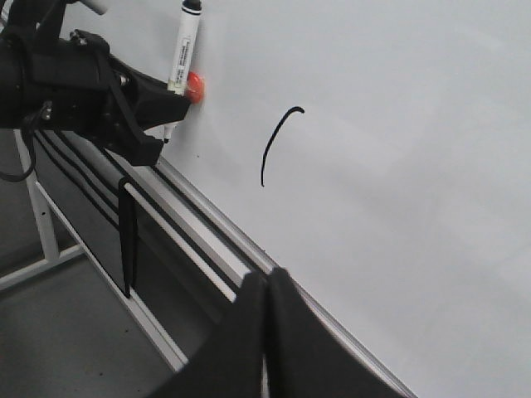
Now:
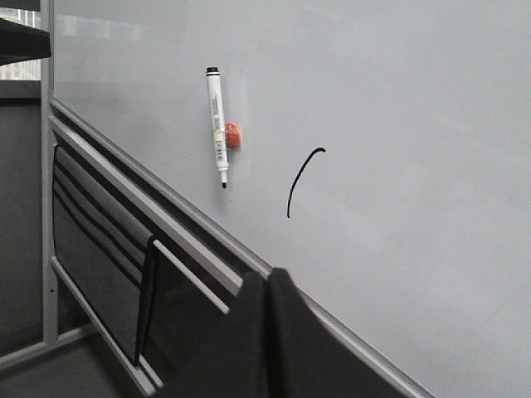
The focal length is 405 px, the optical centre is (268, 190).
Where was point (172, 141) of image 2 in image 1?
hidden
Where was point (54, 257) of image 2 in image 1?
[37, 182]
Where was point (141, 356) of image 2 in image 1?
[132, 289]
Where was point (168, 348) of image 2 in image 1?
[155, 288]
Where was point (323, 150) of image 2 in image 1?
[301, 110]
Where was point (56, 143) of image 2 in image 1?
hidden
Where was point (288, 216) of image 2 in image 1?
[262, 185]
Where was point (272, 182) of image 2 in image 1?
[241, 141]
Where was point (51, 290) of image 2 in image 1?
[43, 213]
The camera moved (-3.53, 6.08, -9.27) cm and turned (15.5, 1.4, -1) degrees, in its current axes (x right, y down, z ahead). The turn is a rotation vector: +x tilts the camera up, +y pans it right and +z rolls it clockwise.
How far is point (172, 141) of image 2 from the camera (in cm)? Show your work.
Match in image 1: hidden, so can't triangulate
Depth by eye ≈ 55.6 cm
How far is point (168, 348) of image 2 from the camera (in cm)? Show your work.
Match in image 1: (155, 288)
Lens distortion: small
Without the rotation = (155, 288) rotated by (-15.5, -1.4, 1) degrees = (128, 414)
Shift in y = 414 - 348 = 66 px
Pixels from centre = 414 - 190 = 224 px
Depth = (focal length · move down - pixels from centre · move ahead) / shift = (405 · 6.08 - 224 · (-9.27)) / 66 = (2462.4 - (-2076.48)) / 66 = 4538.88 / 66 = 68.8 cm
